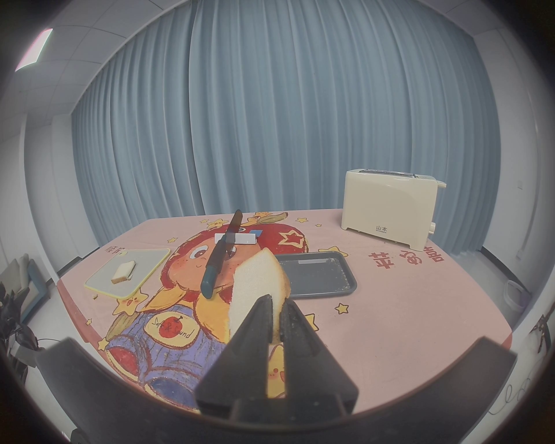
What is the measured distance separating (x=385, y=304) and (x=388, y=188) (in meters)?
0.237

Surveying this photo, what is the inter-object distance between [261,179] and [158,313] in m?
0.973

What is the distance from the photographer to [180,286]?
0.245 meters

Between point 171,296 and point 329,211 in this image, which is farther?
point 329,211

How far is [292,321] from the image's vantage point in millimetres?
65

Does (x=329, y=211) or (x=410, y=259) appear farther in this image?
(x=329, y=211)

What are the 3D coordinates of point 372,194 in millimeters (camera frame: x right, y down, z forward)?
(220, -64, 315)

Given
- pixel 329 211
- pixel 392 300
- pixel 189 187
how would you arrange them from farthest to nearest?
1. pixel 189 187
2. pixel 329 211
3. pixel 392 300

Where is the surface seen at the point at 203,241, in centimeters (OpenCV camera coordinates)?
(-21.8, 5.7, 41.3)

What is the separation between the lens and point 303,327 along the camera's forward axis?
0.060 metres

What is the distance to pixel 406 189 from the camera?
254 mm

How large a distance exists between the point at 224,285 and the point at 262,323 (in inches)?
8.45

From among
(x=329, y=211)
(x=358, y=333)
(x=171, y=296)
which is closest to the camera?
(x=358, y=333)

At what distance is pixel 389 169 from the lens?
35.33 inches

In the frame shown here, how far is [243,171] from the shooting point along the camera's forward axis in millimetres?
1044

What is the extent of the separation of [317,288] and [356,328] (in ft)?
0.266

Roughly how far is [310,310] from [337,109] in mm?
1093

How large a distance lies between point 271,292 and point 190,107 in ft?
4.310

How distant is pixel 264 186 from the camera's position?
106.1cm

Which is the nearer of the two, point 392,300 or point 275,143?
point 392,300

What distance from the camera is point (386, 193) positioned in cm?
28.9

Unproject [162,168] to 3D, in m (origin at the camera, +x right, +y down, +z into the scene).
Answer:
(-1.031, -0.475, 1.103)

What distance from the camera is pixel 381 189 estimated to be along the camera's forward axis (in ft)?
0.970
